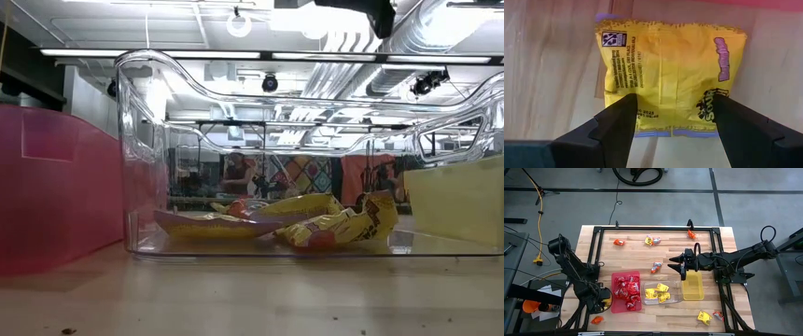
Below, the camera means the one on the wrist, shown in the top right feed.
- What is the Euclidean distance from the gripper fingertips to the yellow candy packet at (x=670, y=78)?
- 1.9 cm.
